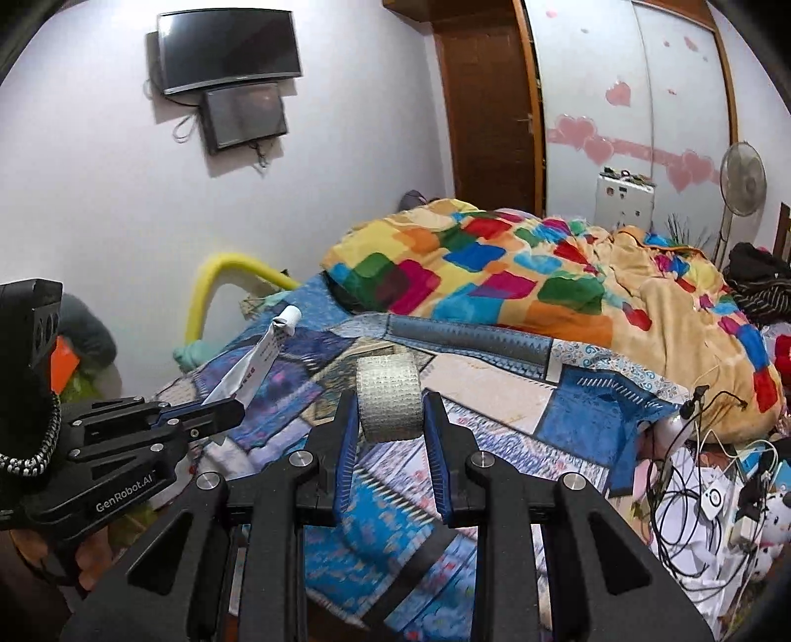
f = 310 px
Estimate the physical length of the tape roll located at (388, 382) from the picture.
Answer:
3.6 centimeters
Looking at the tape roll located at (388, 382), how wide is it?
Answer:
2.4 centimeters
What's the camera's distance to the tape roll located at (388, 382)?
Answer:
11.6 centimeters
